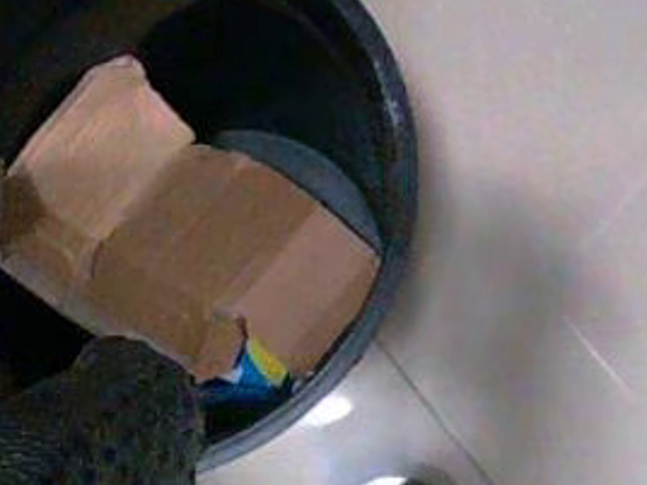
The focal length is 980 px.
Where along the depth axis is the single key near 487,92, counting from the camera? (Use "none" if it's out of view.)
none
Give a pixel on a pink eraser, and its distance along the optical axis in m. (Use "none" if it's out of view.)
none
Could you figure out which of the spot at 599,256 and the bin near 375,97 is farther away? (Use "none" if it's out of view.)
The spot at 599,256
